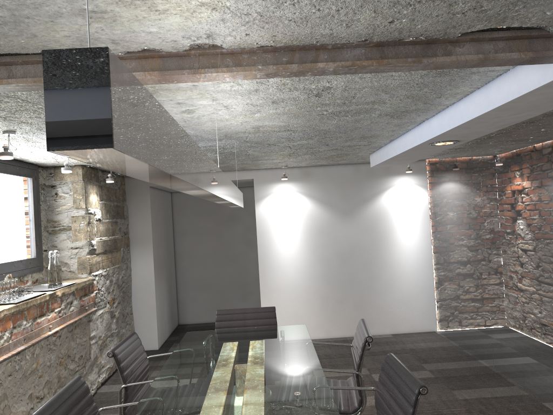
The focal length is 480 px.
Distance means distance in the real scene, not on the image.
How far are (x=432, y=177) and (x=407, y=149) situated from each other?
2.19 metres

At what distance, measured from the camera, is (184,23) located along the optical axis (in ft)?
4.82

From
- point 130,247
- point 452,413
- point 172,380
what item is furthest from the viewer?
point 130,247

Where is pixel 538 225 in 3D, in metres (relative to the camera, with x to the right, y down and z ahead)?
(1.98, 0.13, 3.63)

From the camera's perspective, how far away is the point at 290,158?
5.02m

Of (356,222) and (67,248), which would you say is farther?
(356,222)

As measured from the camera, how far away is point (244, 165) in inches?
213

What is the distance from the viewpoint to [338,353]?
208 inches

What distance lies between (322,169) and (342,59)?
426 cm

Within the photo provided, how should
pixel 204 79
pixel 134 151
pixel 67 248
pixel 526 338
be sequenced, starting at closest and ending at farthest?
pixel 134 151, pixel 204 79, pixel 526 338, pixel 67 248

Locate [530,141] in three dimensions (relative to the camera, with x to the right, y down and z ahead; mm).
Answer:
(1943, -502, 3662)

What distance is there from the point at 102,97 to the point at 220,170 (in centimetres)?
130

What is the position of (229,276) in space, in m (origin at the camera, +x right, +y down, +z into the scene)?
(-0.72, 1.06, 7.29)

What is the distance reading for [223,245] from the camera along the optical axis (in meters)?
7.30

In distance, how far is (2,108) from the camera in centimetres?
234

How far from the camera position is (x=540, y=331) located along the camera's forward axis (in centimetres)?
368

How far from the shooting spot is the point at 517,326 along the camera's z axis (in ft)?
13.2

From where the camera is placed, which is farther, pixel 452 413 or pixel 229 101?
pixel 452 413

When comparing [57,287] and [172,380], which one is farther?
[57,287]

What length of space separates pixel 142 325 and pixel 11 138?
11.1 ft

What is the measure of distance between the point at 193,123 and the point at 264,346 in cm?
149

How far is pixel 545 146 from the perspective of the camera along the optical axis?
3.47 m

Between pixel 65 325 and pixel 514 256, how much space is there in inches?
146
